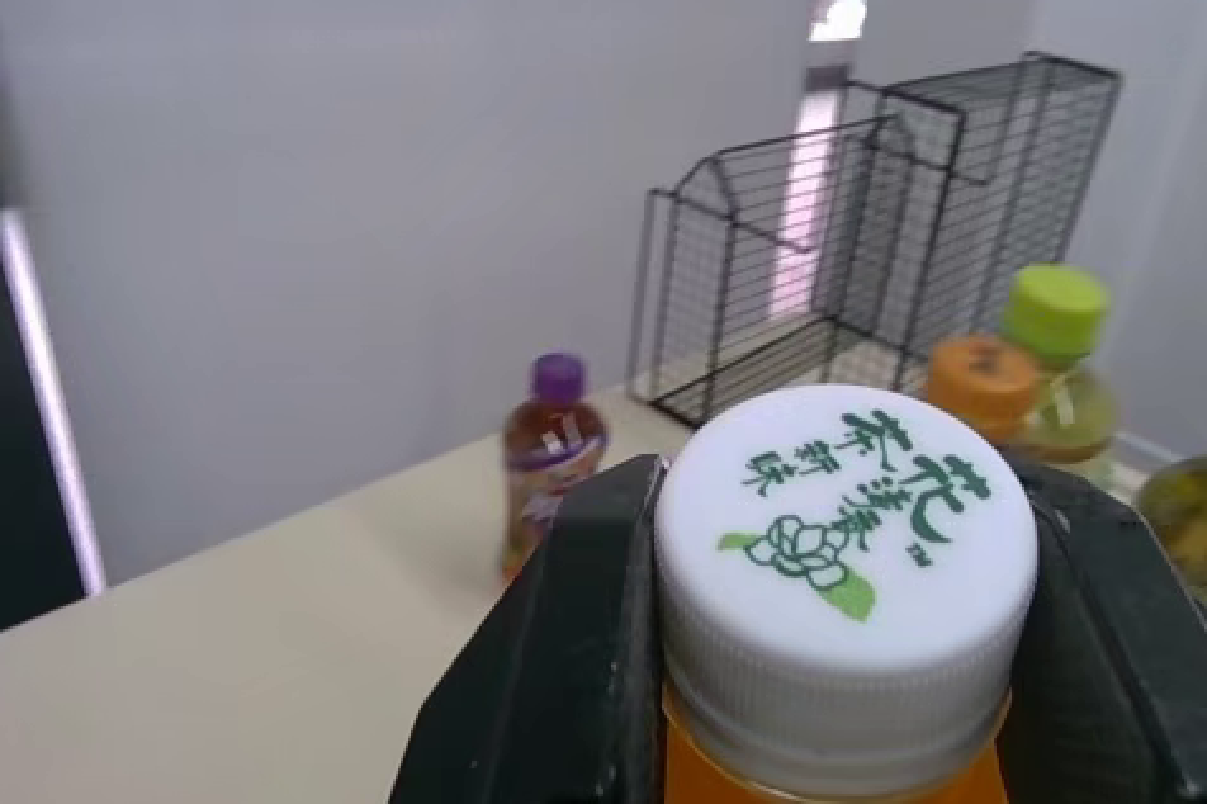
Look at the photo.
Input: If the purple-capped bottle at [554, 432] were stacked directly on top of the white cap at [845, 536], which way would the purple-capped bottle at [554, 432] have to shift sideways in the image: right or left? Answer in JSON.
Output: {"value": "right"}
Input: If the white cap at [845, 536] stays put and the purple-capped bottle at [554, 432] is nudged sideways toward it, is the purple-capped bottle at [554, 432] nudged left or right? Answer in JSON.
Output: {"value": "right"}
Input: If a radar at the camera scanned the scene, which of the purple-capped bottle at [554, 432] or the white cap at [845, 536] would give the shorter echo delay? Answer in JSON.
Output: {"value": "the white cap"}
